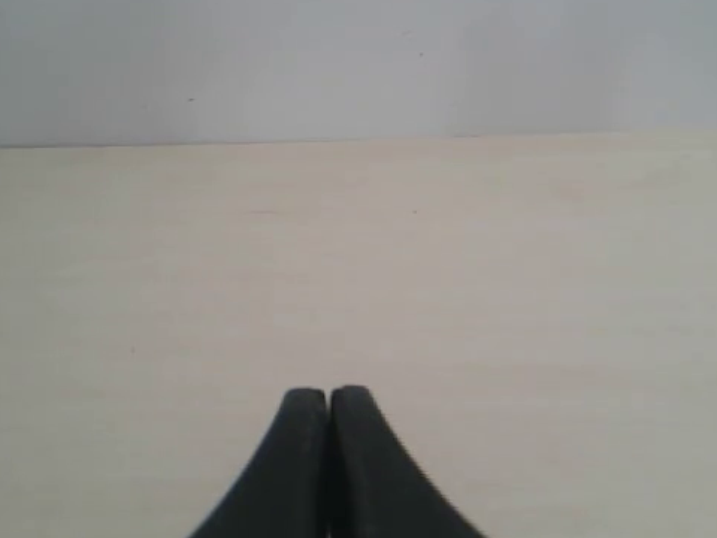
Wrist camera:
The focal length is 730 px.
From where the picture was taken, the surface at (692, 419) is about 39 cm away.
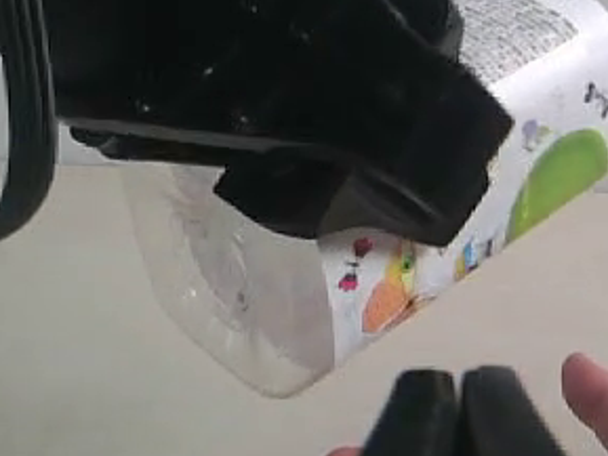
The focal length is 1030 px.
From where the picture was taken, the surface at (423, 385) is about 11 cm away.
